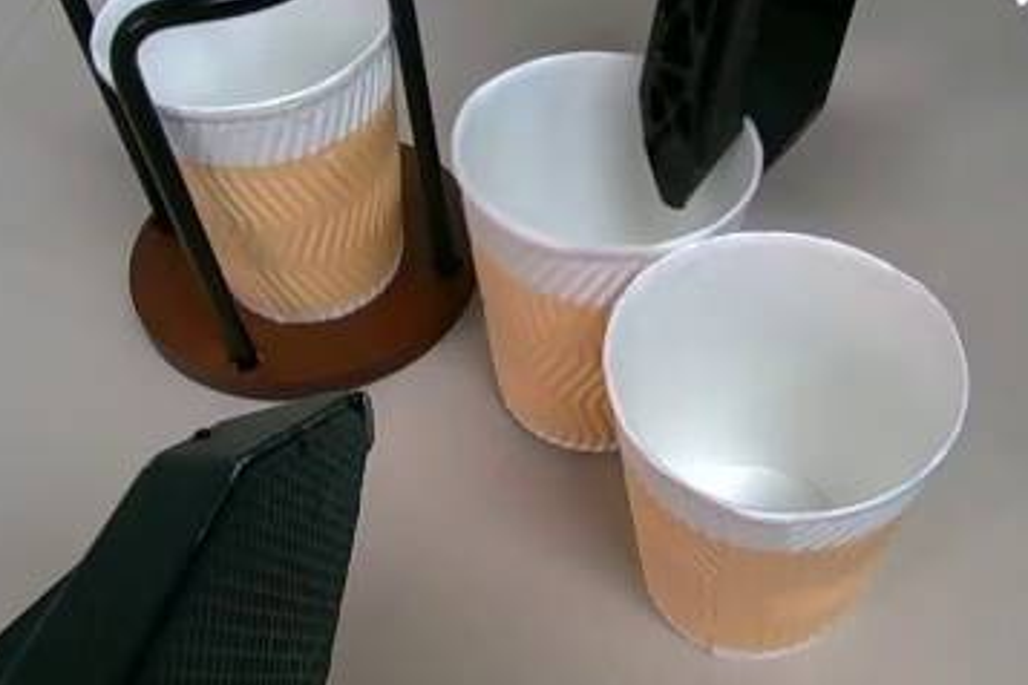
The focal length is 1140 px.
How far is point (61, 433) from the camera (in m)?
0.305
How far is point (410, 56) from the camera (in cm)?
27.6
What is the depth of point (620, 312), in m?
0.225
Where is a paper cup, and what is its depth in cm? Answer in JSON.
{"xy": [787, 381], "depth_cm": 26.6}
